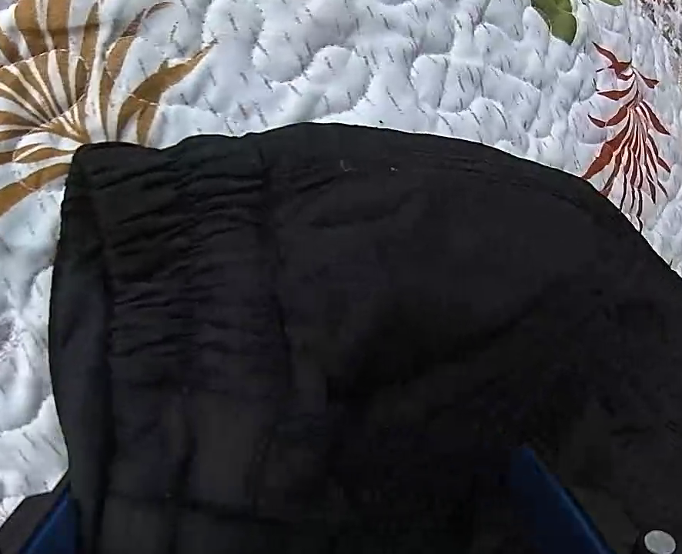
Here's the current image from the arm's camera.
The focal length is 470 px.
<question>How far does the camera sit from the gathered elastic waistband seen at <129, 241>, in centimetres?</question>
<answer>11.1 cm</answer>
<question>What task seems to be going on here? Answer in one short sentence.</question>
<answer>The gripper seems to be handling a garment on a bed, perhaps to fold it or lay it out.</answer>
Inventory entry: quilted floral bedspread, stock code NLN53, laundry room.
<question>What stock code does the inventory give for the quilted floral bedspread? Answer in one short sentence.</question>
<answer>The stock code for the bedspread is NLN53.</answer>
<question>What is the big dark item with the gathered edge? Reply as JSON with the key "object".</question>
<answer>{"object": "black garment, probably pants"}</answer>
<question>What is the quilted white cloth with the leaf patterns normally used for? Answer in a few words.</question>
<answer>Covering a bed</answer>
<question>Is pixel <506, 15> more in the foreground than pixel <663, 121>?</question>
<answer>Yes</answer>
